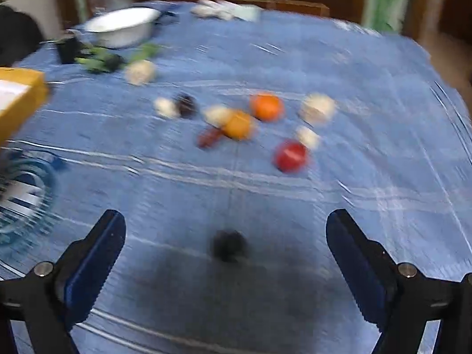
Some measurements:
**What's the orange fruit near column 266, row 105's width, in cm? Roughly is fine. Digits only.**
4

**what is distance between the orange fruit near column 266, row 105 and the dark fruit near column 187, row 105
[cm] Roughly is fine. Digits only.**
9

